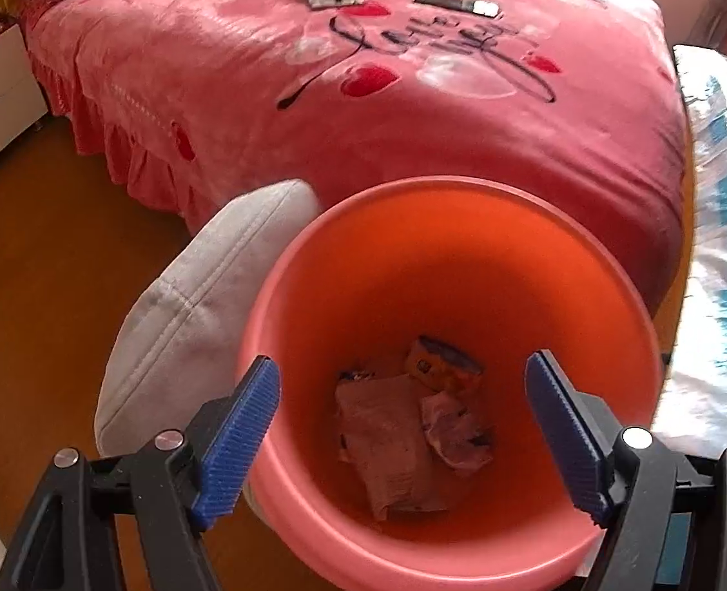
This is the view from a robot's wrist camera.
### Depth-wise, the surface at (222, 427) or the yellow packet at (441, 367): which comes first?
The surface at (222, 427)

### Please compute the straight-line distance between the phone at (457, 4) and the surface at (452, 30).
0.143 meters

### Looking at this photo, what's the depth of the orange bin at (537, 248)?
0.231 meters

### The pink bed at (376, 48) closer than the grey snack bag at (392, 441)? True or false?
False

### How far is the phone at (457, 4) from me, looking through this camera?
0.497 meters

### How far apart, point to point, are the pink bed at (376, 48) and the yellow packet at (441, 367)?
0.342 meters

### please estimate depth for the surface at (452, 30)
0.424 meters

